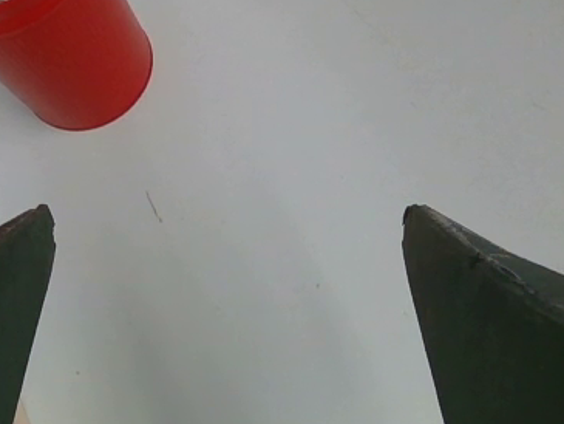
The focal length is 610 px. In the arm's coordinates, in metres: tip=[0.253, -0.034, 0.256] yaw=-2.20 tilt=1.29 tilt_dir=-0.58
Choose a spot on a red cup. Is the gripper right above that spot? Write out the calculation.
Red cup: at (67, 45)
Where the gripper would land: (301, 335)
Error right in the image ≈ -0.124 m
Error up in the image ≈ 0.158 m
Image right, in the arm's axes = (cos(yaw), sin(yaw)) = (cos(-2.20), sin(-2.20)) = (-0.589, -0.808)
Image up, in the arm's axes = (-sin(yaw), cos(yaw)) = (0.808, -0.589)
Move = error right × image right + error up × image up = -0.124 × (-0.589, -0.808) + 0.158 × (0.808, -0.589) = (0.201, 0.007) m
New position = tip + move = (0.253, -0.034) + (0.201, 0.007) = (0.454, -0.027) m
Distance to move = √(0.201² + 0.007²) = 0.201 m
Lined up (within 0.02 m)? 0.201 ≥ 0.02, so no
